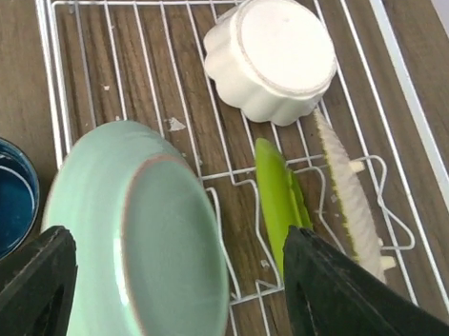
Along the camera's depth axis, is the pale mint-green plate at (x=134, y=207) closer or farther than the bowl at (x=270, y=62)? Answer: closer
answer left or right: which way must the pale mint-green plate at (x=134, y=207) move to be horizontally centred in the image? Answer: right
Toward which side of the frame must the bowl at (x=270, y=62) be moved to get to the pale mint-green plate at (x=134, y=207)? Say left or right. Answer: left
